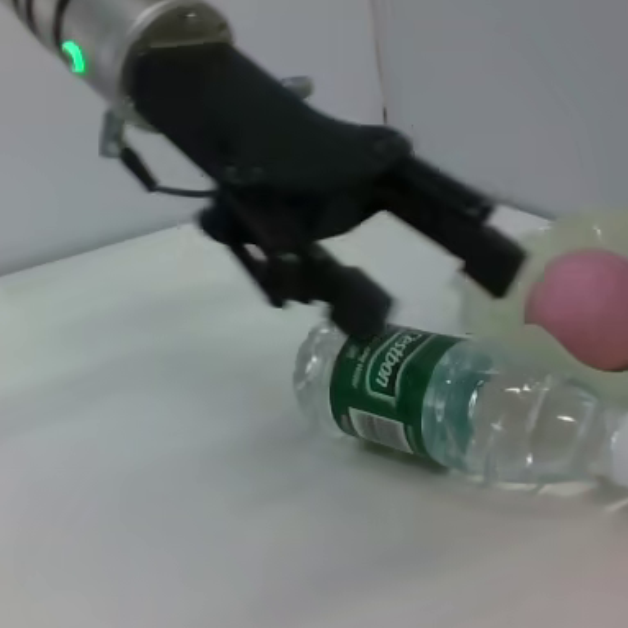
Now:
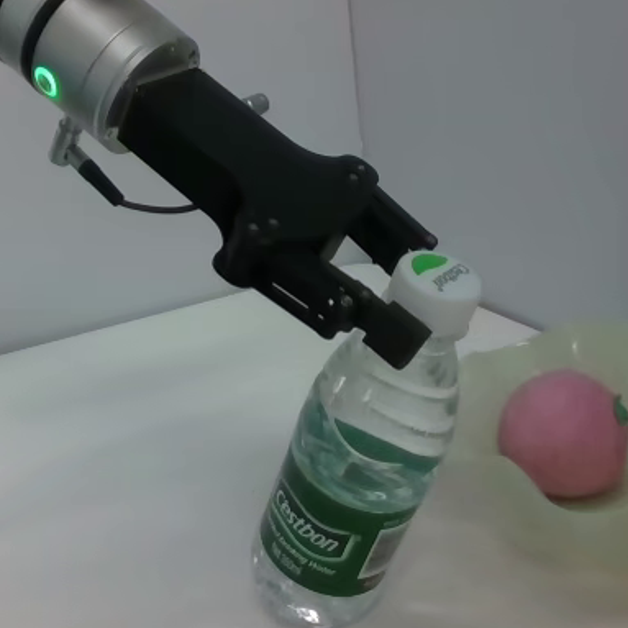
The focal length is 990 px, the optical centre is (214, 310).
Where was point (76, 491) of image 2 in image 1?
[110, 386]
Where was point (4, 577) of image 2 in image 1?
[47, 463]
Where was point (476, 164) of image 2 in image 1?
[495, 61]
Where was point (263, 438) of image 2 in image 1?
[290, 333]
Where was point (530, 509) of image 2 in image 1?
[563, 369]
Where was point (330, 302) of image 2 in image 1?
moved
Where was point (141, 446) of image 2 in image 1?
[171, 345]
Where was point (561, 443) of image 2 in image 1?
[589, 315]
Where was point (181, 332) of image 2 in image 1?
[201, 242]
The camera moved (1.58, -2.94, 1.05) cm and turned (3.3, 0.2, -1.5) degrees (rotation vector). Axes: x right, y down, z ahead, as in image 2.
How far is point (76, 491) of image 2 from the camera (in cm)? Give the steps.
Same point in image 1: (110, 386)
Lens distortion: small
Without the rotation = (110, 386) rotated by (-3.3, -0.2, 1.5) degrees = (103, 441)
Shift in y = 441 - 491 = -50 px
Pixels from centre = 441 - 310 = 131 px
Depth = (focal length * move down - pixels from centre * move ahead) / shift = (990 * (-2.94) - 131 * 1.05) / (-50) = (-2910.6 - 137.55) / (-50) = -3048.15 / (-50) = 61.0 cm
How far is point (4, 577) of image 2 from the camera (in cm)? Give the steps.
Same point in image 1: (47, 463)
Lens distortion: small
Without the rotation = (47, 463) rotated by (-3.3, -0.2, 1.5) degrees = (37, 518)
Shift in y = 518 - 577 = -59 px
Pixels from centre = 518 - 310 = 208 px
Depth = (focal length * move down - pixels from centre * move ahead) / shift = (990 * (-2.94) - 208 * 1.05) / (-59) = (-2910.6 - 218.4) / (-59) = -3129 / (-59) = 53.0 cm
